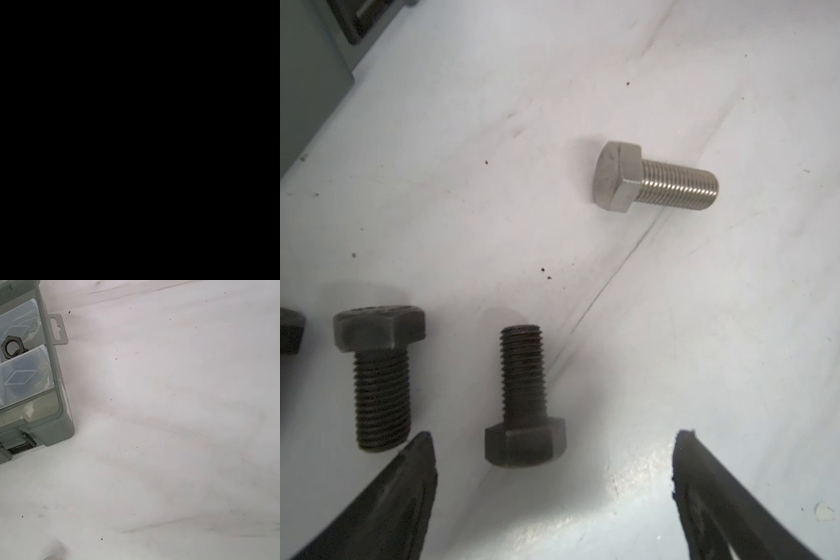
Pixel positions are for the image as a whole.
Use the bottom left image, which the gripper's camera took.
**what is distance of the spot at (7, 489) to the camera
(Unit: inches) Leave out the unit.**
9.0

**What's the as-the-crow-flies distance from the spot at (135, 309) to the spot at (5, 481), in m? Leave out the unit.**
0.225

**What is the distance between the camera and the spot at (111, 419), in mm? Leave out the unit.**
255

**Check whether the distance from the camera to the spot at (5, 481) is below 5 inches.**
No

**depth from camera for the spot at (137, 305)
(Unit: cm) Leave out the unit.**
31.6

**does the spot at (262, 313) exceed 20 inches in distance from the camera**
No

